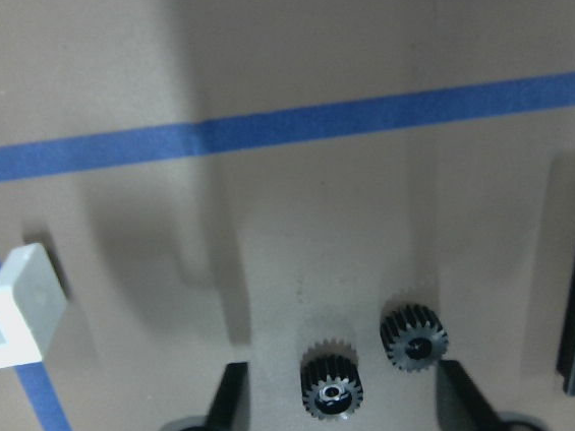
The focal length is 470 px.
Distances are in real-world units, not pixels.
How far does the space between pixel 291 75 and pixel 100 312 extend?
98mm

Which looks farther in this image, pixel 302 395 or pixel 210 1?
pixel 302 395

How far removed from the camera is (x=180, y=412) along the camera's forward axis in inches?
6.92

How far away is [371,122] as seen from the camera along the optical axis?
0.137 meters

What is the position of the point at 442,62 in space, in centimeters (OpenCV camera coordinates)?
(4.4, -4.3, 13.1)

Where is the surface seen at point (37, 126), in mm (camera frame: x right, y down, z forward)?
(-69, -25, 132)

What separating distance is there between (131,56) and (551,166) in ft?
0.421

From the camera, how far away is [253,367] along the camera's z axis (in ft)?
0.557

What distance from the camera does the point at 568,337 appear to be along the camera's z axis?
0.551 feet

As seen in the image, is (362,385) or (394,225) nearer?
(394,225)

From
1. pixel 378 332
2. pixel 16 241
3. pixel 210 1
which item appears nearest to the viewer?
pixel 210 1

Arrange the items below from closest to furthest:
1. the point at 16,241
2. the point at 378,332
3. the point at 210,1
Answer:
1. the point at 210,1
2. the point at 16,241
3. the point at 378,332

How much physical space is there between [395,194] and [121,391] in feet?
0.388

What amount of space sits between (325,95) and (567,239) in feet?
0.317

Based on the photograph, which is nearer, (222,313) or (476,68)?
(476,68)

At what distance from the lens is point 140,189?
0.141 meters

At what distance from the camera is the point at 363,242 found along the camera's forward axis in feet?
0.501

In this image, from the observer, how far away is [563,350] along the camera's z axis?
172 mm

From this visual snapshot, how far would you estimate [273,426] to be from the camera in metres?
0.182

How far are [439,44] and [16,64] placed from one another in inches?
4.45

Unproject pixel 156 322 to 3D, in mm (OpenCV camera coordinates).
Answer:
(-44, 36, 160)

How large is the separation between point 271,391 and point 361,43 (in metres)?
0.125

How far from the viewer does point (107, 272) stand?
15.2 cm
